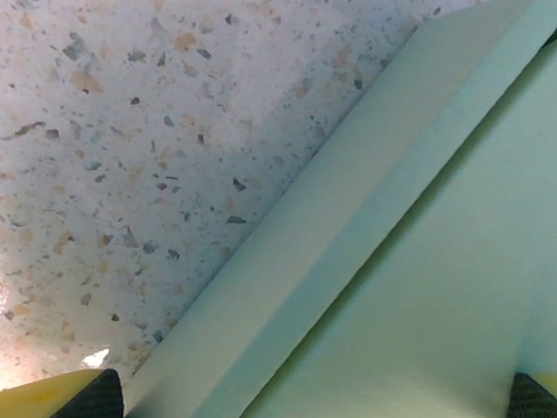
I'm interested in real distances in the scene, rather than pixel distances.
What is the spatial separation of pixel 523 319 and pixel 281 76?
0.212 ft

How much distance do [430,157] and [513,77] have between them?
0.02 m

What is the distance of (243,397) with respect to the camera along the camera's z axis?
0.08 meters

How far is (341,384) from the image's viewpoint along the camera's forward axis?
0.08m

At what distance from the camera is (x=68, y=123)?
96 millimetres

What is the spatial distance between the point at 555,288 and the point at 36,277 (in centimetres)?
9.8

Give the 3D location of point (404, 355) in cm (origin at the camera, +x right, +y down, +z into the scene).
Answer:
(2.1, 2.4, 8.4)

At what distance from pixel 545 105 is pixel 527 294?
0.03 m

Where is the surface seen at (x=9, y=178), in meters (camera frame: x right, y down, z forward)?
(-0.050, -0.006, 0.097)

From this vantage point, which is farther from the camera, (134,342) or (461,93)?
(134,342)

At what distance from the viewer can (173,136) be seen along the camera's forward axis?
101mm

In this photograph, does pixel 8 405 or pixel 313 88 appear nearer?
pixel 8 405

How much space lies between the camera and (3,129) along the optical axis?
0.09 meters

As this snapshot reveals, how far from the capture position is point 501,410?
0.09m

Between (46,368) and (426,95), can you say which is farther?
(46,368)

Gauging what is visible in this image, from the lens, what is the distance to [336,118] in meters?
0.11

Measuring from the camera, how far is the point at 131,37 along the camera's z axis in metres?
0.10

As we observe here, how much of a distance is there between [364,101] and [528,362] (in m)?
0.06

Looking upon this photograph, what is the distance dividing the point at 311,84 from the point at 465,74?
1.41 inches

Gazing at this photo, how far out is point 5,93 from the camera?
93 millimetres

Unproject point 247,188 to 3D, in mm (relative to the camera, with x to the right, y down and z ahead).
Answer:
(-6, -4, 107)
